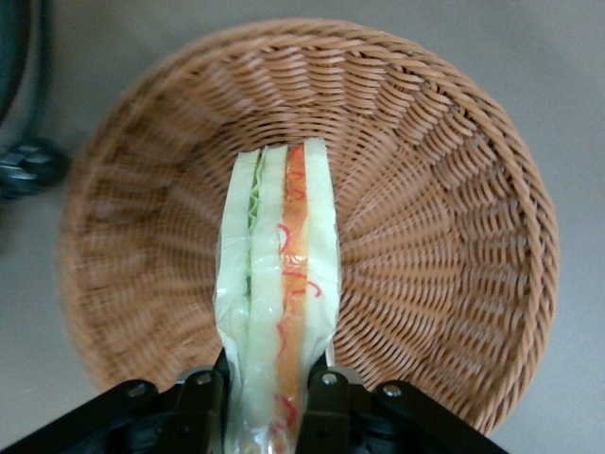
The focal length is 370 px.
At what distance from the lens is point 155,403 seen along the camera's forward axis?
11.0 centimetres

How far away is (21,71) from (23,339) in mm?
202

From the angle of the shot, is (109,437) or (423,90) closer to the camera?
(109,437)

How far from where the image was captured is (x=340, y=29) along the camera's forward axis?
0.634ft

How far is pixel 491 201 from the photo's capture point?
0.708 ft

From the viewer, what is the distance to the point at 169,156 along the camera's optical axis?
24.0cm

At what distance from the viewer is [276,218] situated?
0.459ft

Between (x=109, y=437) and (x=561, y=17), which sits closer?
(x=109, y=437)

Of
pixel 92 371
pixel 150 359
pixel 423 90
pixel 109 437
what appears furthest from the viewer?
pixel 150 359

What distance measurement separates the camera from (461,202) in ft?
0.769

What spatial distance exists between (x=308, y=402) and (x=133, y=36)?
0.264 m

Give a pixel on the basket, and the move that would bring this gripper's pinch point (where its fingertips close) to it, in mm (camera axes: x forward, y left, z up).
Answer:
(434, 189), offset (77, -97, 80)

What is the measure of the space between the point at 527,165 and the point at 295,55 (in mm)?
140

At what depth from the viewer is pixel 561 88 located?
0.786 ft

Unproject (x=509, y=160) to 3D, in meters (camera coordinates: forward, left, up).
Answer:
(0.194, -0.109, 0.038)

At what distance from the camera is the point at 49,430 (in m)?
0.093

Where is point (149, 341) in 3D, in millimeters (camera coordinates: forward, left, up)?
(256, 109, -77)
